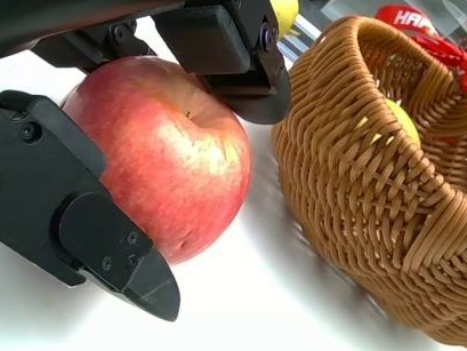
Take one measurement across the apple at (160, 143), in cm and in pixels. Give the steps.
Actual span ≈ 6.6 cm
Endpoints: (97, 71), (229, 221)
Span in pixels = √((229 - 97)² + (221 - 71)²) = 200 px
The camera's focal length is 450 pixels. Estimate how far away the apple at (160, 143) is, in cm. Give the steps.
Distance = focal length × actual span / span in pixels = 450 × 6.6 / 200 = 14.8 cm
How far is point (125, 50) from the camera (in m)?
0.164
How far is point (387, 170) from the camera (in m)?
0.176
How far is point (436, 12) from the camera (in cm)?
329.0
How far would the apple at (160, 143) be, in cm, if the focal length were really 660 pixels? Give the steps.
Distance = focal length × actual span / span in pixels = 660 × 6.6 / 200 = 21.8 cm
